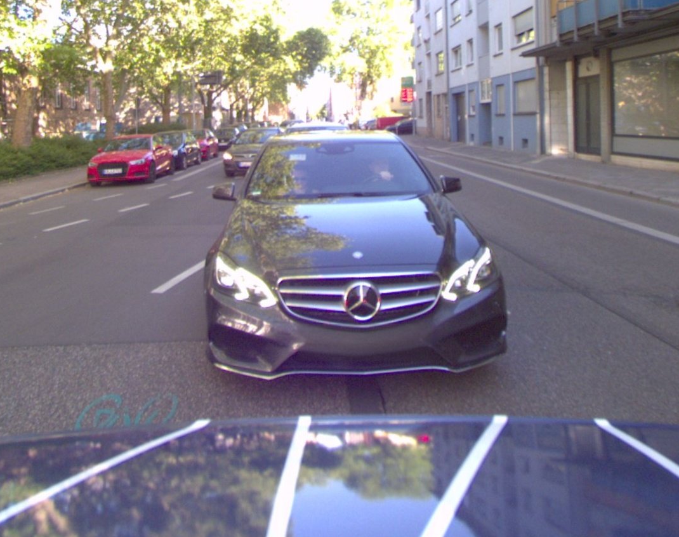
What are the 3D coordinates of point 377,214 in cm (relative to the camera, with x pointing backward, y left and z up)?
(-442, -27, 43)

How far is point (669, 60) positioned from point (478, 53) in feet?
49.0

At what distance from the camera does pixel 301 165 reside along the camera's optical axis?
4865 millimetres

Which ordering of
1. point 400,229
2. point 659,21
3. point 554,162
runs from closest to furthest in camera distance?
point 400,229 < point 659,21 < point 554,162

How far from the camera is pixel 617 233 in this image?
879 centimetres

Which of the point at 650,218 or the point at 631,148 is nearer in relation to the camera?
the point at 650,218

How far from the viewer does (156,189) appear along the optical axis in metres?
15.4

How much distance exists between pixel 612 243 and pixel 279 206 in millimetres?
5080

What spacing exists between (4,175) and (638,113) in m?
18.3

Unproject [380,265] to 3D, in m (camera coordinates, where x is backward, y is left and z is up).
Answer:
(-3.47, -0.23, 0.05)

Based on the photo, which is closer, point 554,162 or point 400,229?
point 400,229

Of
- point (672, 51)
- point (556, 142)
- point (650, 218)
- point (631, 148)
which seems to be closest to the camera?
point (650, 218)

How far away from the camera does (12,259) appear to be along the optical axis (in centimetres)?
758

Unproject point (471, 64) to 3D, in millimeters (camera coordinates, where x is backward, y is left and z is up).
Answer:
(-30630, -7254, 11232)

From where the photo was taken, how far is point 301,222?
4.23 meters

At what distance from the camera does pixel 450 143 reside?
3473 centimetres

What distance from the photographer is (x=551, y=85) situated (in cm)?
2035

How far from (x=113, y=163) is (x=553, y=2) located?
15924 millimetres

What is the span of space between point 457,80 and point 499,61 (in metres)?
8.08

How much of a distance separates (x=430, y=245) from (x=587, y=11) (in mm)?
13630

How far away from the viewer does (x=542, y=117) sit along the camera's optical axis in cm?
2140

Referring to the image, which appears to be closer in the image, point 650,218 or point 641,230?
point 641,230

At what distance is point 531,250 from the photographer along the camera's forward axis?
25.3ft
